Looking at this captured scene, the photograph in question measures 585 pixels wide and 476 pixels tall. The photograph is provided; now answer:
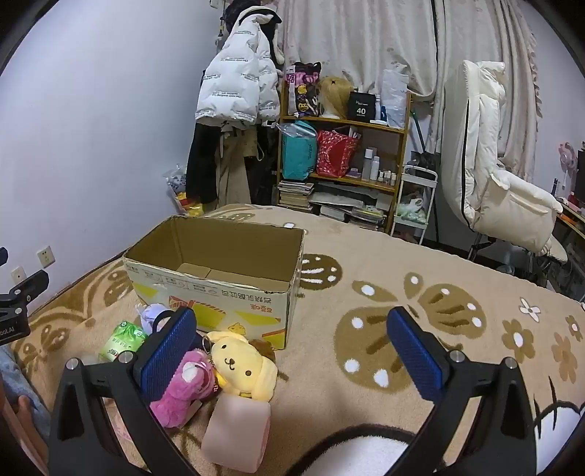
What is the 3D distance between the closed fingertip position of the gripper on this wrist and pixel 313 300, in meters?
0.254

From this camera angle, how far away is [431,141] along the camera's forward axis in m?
1.032

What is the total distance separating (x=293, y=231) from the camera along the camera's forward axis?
1.160ft

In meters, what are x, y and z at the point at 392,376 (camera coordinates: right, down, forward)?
(0.136, 0.181, 0.245)

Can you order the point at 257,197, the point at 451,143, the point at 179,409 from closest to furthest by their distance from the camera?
the point at 179,409, the point at 451,143, the point at 257,197

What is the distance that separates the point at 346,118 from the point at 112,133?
1269 millimetres

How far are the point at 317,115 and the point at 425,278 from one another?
1.067 meters

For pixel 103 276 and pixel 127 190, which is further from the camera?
pixel 127 190

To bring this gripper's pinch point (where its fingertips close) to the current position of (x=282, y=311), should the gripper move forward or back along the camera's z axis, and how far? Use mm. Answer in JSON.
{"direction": "forward", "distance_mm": 115}

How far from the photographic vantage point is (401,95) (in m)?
0.877

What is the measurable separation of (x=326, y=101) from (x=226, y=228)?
1084 mm

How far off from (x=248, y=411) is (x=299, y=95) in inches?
50.56

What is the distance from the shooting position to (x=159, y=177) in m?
1.153

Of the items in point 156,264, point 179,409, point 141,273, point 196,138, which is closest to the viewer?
point 179,409

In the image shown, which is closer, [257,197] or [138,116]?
[138,116]

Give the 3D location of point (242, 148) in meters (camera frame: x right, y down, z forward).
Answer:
(-0.282, -0.544, 1.207)

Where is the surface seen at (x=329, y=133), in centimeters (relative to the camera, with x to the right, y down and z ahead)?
(20.6, -58.9, 109.9)

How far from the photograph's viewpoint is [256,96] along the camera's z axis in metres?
0.898

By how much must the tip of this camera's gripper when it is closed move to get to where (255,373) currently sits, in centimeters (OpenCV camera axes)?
(-4.1, 10.7, 8.7)

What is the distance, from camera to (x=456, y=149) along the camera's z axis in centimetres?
66.3

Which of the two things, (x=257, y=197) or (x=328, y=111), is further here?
(x=257, y=197)

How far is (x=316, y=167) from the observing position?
48.24 inches

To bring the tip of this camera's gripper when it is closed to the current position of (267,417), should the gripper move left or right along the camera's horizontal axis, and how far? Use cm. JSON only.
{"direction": "left", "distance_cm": 2.3}

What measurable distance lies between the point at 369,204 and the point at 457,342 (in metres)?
1.074

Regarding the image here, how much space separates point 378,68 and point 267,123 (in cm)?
75.0

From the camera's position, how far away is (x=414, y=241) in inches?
49.77

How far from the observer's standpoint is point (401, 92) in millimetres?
871
